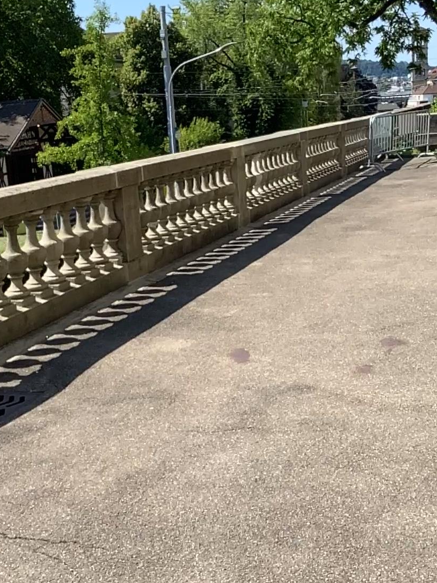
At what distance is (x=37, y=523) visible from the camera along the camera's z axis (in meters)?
3.33

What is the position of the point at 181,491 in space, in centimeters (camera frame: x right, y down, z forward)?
(-15, 81, 351)

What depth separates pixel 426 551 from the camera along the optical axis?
2.88m

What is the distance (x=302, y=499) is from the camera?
333 centimetres

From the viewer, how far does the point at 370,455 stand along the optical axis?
3.65m

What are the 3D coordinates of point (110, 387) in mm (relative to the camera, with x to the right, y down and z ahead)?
(-636, 562, 5035)

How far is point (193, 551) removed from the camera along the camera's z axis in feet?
9.93

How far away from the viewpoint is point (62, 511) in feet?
11.2

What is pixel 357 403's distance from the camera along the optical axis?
4.26 m

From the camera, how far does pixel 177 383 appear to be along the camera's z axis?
16.3ft

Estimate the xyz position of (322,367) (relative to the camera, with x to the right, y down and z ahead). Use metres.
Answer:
(0.59, 0.43, 4.88)

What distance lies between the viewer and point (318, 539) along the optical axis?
3025 mm
